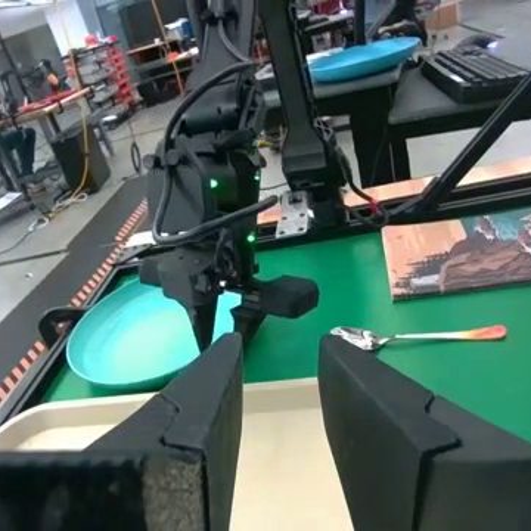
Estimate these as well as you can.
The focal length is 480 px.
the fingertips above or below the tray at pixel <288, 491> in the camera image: Above.
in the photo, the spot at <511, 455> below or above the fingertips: Below.
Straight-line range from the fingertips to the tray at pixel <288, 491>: 40 centimeters.
